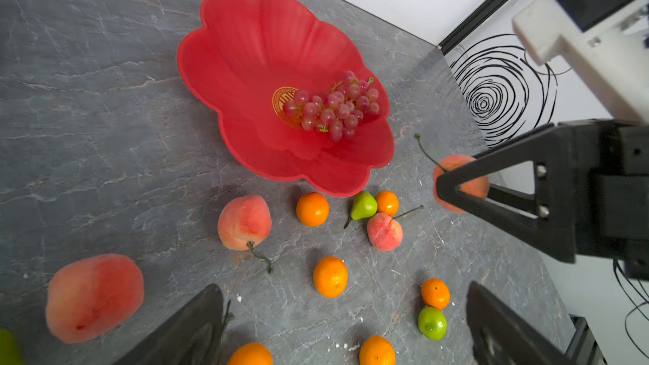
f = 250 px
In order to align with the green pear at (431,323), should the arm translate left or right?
Right.
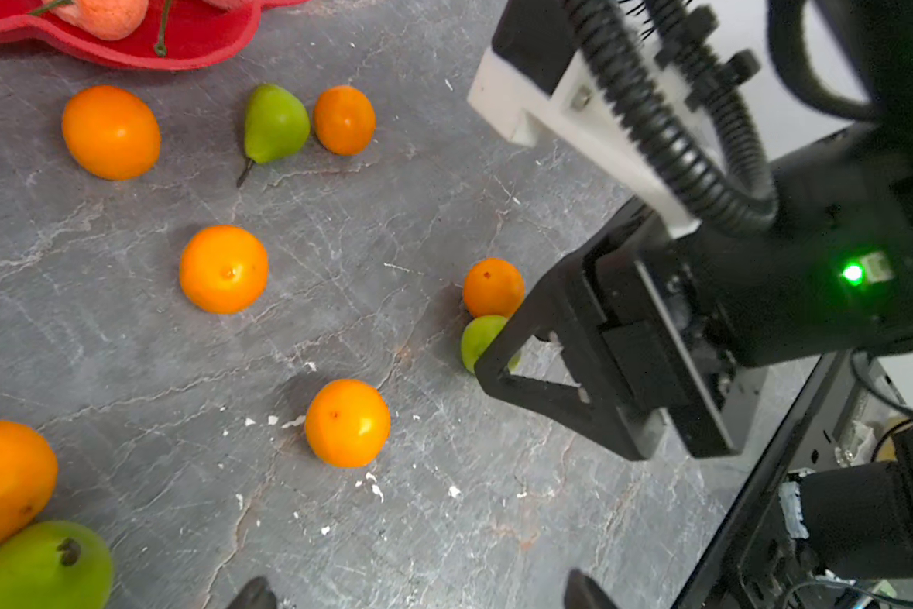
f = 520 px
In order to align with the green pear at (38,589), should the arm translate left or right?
Left.
